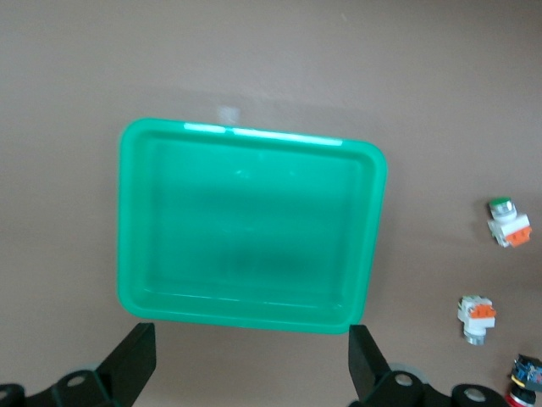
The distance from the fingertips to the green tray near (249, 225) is 291 mm.
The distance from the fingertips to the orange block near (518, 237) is 435 mm.
